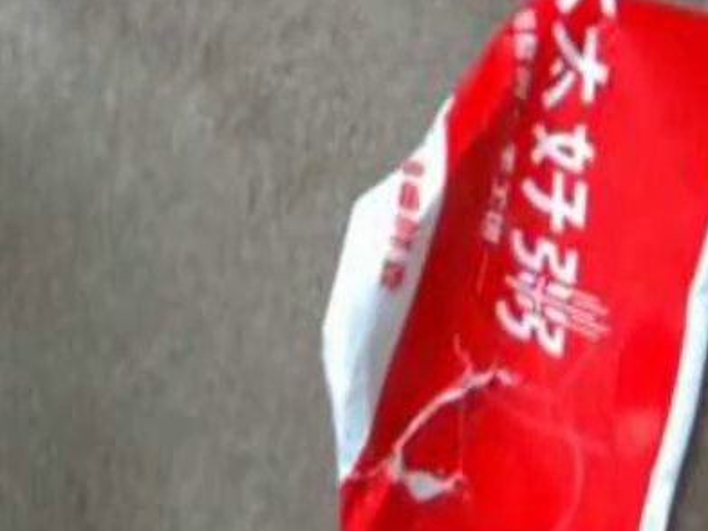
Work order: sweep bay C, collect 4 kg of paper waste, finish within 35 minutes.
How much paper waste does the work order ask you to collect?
4 kg

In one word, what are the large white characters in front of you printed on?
Packaging

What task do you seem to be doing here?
Probably picking up litter

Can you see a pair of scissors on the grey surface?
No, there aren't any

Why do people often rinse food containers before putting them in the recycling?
Rinsing removes leftover food that could spoil other recyclables or attract pests.

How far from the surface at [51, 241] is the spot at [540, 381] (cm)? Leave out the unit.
23

